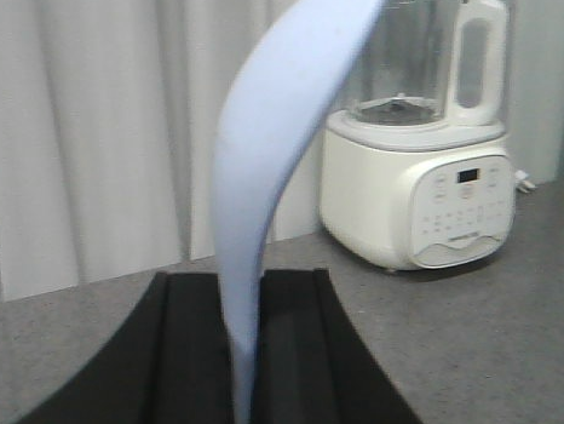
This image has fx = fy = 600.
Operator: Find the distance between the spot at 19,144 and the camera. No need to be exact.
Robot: About 66 centimeters from the camera.
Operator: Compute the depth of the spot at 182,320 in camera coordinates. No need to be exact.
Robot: Approximately 10 centimeters.
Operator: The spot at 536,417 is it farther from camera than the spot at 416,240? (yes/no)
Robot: no
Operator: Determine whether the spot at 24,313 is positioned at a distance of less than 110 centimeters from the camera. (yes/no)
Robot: yes
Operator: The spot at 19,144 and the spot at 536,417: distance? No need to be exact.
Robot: My estimate is 58 centimeters.
